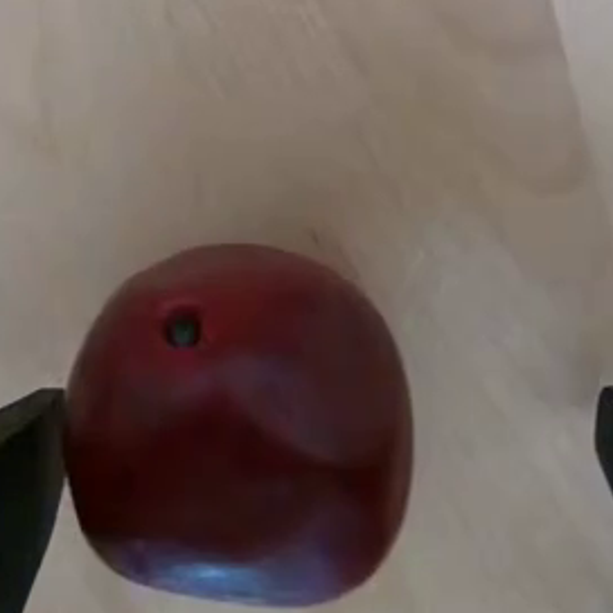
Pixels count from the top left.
the dark red round fruit camera distance: 0.077 meters
the dark red round fruit breadth: 0.041 meters
